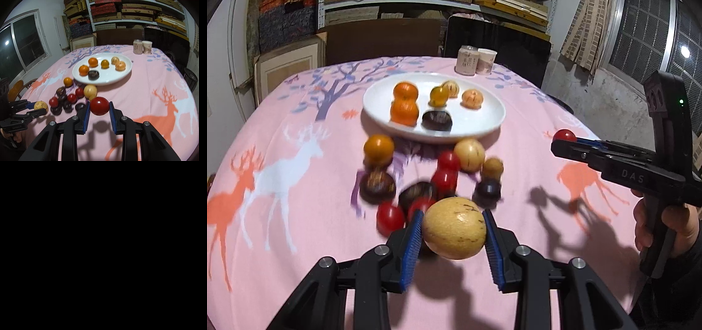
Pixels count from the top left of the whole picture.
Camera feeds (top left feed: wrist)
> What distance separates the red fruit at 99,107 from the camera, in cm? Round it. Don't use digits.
ten centimetres
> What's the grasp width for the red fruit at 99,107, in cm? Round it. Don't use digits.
three centimetres
